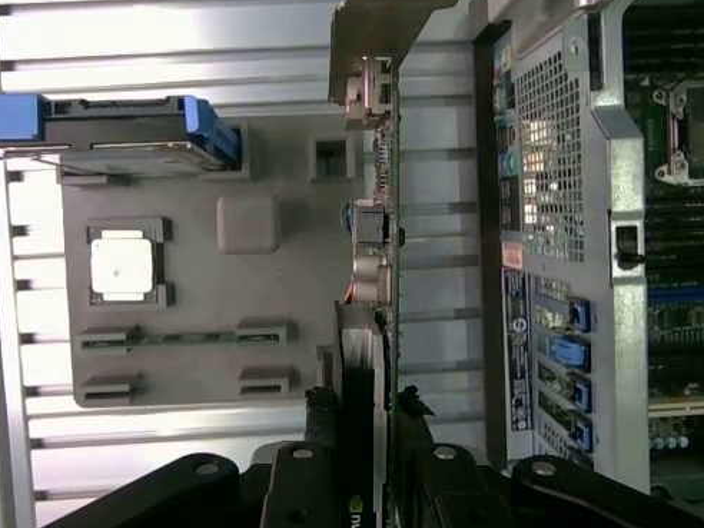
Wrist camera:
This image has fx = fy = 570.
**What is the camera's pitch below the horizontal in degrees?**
84°

